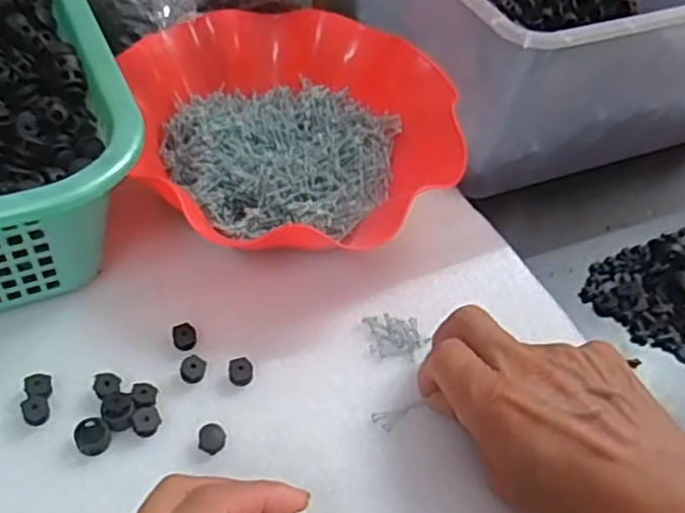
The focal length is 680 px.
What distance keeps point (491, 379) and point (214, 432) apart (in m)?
0.136

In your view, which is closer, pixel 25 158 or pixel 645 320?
pixel 25 158

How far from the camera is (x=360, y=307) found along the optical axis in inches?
15.87

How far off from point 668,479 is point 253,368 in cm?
19.8

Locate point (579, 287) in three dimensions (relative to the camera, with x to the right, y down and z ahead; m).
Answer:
(0.150, 0.021, 0.453)

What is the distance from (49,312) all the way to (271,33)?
26.5 cm

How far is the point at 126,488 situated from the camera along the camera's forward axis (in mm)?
314

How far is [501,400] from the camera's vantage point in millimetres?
302

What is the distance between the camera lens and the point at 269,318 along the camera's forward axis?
1.283 ft

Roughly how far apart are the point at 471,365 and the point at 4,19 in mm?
359

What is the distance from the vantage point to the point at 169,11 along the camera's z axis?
43.1 cm

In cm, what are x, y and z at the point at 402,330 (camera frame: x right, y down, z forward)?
(3.3, 4.3, 39.4)

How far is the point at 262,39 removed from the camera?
0.505 meters

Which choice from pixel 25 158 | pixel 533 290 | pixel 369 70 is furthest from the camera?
pixel 369 70

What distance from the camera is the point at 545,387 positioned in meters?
0.307

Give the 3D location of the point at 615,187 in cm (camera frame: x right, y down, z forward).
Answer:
(19.9, -5.0, 52.9)

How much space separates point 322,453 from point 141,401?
0.096 metres

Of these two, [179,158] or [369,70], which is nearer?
[179,158]

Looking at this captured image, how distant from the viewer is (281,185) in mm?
427

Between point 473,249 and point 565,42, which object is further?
point 473,249

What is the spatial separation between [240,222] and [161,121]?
10.3 centimetres

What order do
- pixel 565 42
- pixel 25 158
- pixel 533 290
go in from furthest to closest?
pixel 533 290 → pixel 565 42 → pixel 25 158

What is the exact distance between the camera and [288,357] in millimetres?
376
